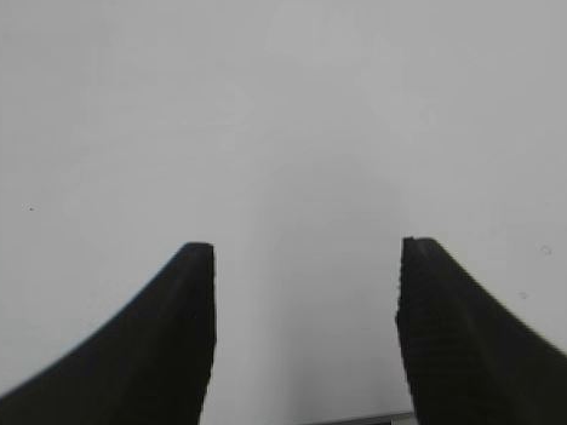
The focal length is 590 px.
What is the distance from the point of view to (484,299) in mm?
93

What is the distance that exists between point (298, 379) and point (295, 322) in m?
0.033

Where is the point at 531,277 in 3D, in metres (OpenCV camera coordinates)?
(0.154, 0.041, 0.369)

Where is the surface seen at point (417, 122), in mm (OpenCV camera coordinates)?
(100, -67, 435)

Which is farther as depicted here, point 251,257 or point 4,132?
point 4,132

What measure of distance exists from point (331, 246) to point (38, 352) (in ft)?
0.597

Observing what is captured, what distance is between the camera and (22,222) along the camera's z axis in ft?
1.329

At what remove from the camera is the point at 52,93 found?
0.464 metres

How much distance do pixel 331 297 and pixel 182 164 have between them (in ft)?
0.473

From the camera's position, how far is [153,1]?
51.5 centimetres

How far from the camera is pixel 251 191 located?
0.410m

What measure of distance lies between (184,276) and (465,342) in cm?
4.6

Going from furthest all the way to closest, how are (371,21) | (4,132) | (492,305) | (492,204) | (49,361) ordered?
(371,21) > (4,132) > (492,204) > (49,361) > (492,305)

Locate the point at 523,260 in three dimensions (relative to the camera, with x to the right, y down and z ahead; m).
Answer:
(0.152, 0.031, 0.375)

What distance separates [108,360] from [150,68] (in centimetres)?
42.4

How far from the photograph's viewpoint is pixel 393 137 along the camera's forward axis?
0.429 m

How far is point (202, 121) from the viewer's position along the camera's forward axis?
17.50 inches

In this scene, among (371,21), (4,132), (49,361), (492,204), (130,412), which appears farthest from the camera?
(371,21)

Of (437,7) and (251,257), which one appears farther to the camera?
(437,7)

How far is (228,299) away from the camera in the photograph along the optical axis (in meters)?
0.371

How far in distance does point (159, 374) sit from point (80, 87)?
16.71 inches

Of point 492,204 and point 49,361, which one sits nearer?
point 49,361

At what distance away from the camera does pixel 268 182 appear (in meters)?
0.414
